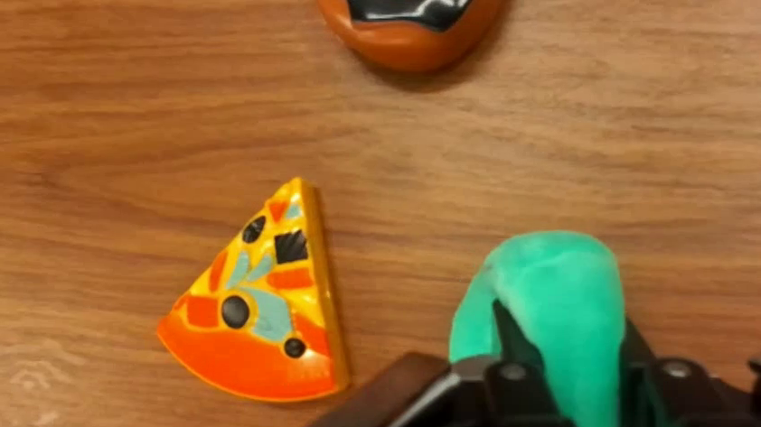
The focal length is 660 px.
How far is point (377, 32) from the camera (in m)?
0.201
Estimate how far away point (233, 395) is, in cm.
23.4
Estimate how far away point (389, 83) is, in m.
0.227
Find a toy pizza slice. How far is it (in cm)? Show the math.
Pixel: (262, 310)
Edges: (168, 312), (331, 283)
Span in the image = sqrt((331 - 168)^2 + (312 - 283)^2) = 166 px
Real span ≈ 5.7 cm
Distance from the camera = focal length * real span / span in the image = 660 * 5.7 / 166 = 22.7 cm
